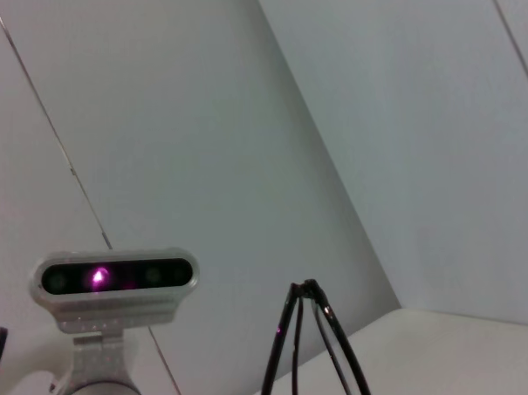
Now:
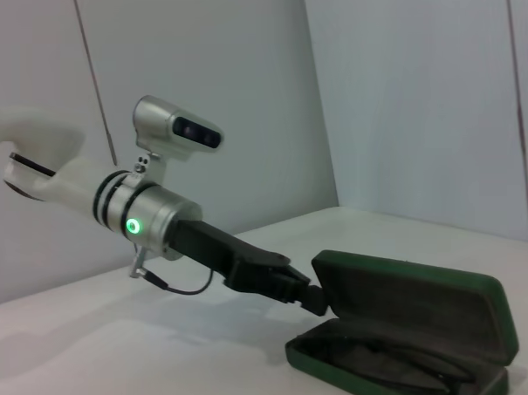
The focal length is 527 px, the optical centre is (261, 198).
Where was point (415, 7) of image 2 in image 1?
[439, 94]
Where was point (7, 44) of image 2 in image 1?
[28, 237]
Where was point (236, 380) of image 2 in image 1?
out of view
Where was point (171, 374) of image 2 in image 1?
out of view
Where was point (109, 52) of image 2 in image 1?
[131, 215]
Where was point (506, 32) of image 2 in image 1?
out of view
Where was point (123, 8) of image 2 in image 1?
[137, 167]
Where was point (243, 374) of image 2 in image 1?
out of view
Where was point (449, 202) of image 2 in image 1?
out of view
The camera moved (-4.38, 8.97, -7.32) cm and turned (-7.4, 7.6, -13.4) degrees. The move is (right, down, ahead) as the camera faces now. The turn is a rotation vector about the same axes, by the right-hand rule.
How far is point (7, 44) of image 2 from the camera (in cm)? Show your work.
In image 1: (28, 237)
Lens distortion: small
Corrected for the turn = (28, 237) rotated by (7.4, -7.6, 13.4) degrees = (-57, 102)
Shift in x = -57 − 7 = -64 px
Pixels from centre = -57 − 261 = -318 px
Depth = (focal length × move right − pixels from centre × move ahead) ÷ shift = (527 × (-4.38) − (-318) × (-7.32)) ÷ (-64) = (-2308.26 − 2327.76) ÷ (-64) = -4636.02 ÷ (-64) = 72.4 cm
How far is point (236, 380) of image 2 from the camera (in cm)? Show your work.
In image 1: out of view, so can't triangulate
Depth ≈ 44.9 cm
